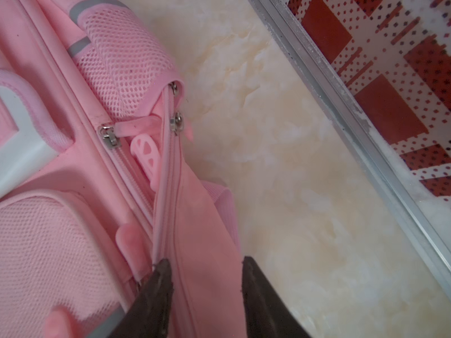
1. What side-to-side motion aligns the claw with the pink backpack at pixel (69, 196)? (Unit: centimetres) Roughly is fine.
8 cm left
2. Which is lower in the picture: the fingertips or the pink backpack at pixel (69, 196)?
the fingertips
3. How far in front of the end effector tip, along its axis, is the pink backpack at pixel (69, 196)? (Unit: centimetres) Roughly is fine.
3 cm
